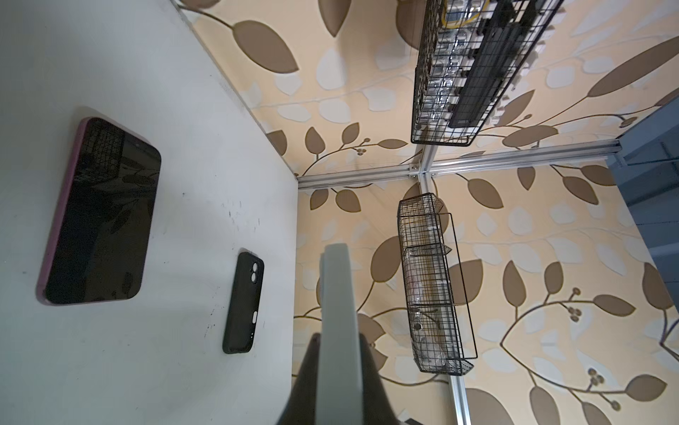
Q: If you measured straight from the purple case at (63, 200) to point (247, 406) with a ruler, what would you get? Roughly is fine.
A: 0.39 m
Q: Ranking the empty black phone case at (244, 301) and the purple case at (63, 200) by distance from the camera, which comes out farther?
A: The empty black phone case
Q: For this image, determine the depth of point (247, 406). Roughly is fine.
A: 0.40 m
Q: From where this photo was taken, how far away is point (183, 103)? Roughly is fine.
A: 0.32 m
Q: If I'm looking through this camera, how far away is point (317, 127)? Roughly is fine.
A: 0.59 m
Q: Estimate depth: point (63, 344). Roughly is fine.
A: 0.18 m
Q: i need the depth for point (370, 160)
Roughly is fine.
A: 0.74 m
